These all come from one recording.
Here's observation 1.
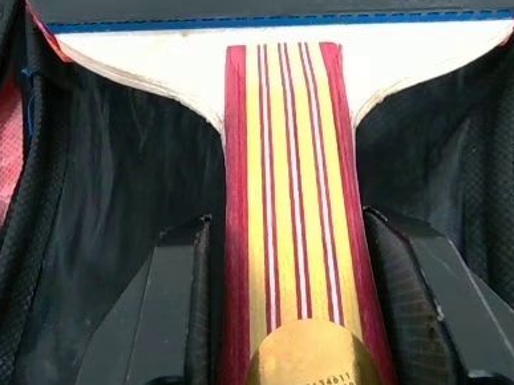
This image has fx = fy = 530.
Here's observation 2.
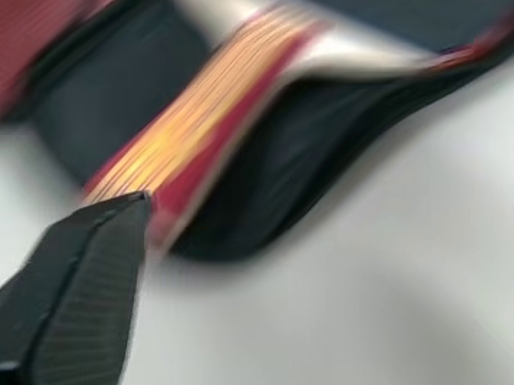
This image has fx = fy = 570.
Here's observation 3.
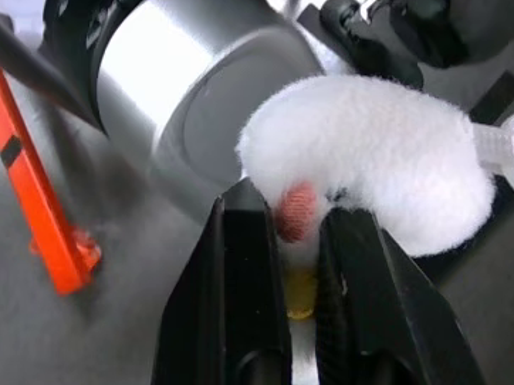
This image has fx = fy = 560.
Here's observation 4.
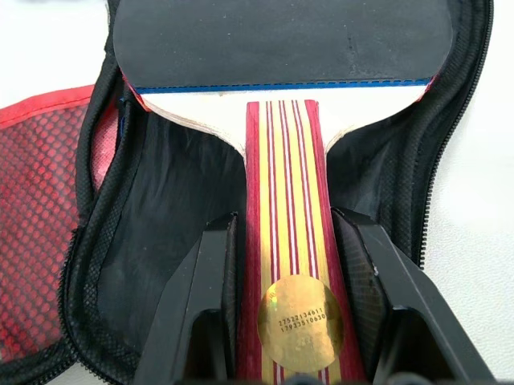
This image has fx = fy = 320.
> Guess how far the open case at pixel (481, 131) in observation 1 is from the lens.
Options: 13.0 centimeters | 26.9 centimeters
13.0 centimeters
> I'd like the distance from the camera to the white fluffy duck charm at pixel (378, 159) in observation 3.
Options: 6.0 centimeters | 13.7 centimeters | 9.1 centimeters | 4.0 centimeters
9.1 centimeters
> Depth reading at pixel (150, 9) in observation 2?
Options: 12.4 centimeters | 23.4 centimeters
23.4 centimeters
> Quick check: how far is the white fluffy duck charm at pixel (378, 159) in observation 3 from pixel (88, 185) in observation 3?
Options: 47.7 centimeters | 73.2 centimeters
73.2 centimeters
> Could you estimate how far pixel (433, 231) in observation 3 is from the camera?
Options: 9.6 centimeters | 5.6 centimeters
9.6 centimeters
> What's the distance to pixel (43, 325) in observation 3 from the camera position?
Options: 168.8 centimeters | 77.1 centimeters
77.1 centimeters
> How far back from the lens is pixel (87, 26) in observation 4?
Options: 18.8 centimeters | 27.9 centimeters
18.8 centimeters
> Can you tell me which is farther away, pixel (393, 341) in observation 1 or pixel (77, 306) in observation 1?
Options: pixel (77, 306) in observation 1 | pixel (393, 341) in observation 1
pixel (77, 306) in observation 1
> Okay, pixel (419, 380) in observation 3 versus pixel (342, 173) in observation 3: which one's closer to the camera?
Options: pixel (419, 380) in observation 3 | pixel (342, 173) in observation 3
pixel (419, 380) in observation 3
